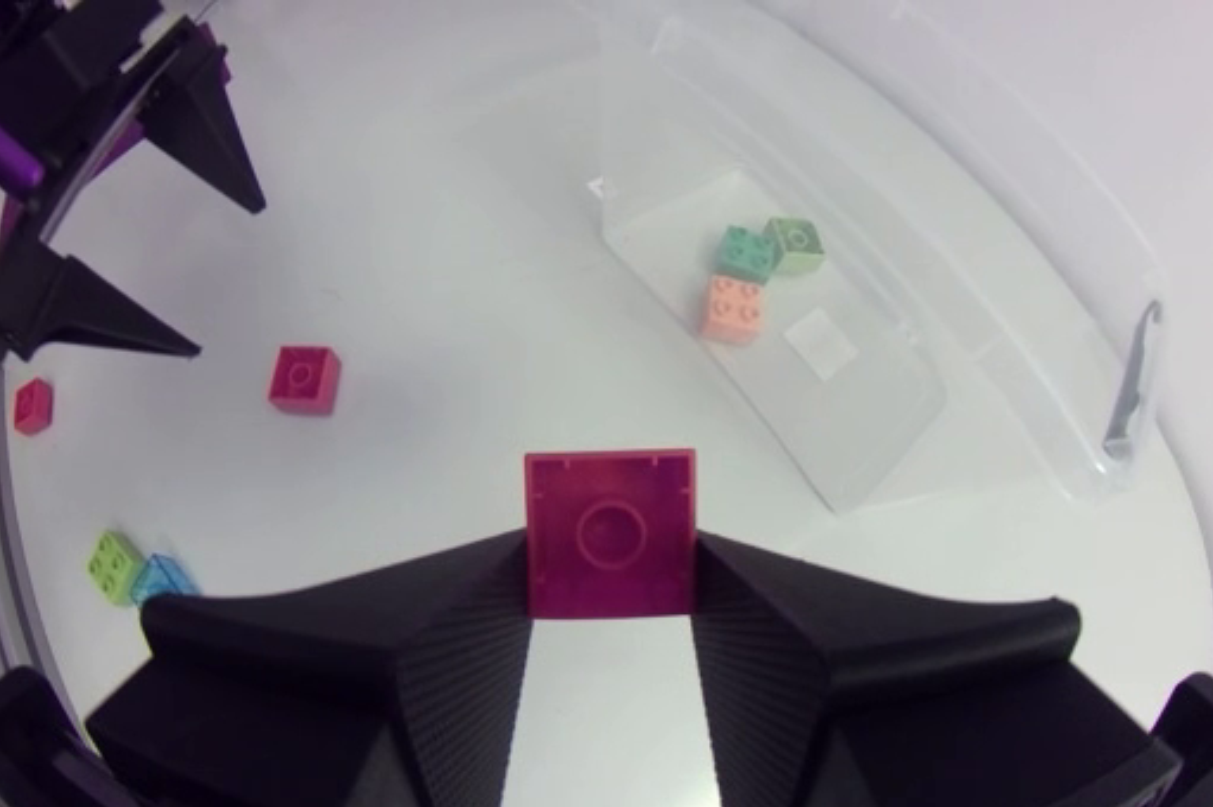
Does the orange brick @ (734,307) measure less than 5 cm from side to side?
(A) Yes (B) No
(A)
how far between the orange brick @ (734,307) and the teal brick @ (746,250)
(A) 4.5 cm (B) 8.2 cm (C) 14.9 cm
(A)
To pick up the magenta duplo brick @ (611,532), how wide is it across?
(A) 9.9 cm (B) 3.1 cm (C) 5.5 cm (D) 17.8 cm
(B)
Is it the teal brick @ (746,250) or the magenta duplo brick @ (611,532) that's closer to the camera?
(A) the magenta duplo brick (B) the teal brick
(A)
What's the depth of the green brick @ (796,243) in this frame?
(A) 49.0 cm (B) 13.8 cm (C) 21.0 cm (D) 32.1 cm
(D)
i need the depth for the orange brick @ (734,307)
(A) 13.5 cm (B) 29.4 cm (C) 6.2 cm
(B)
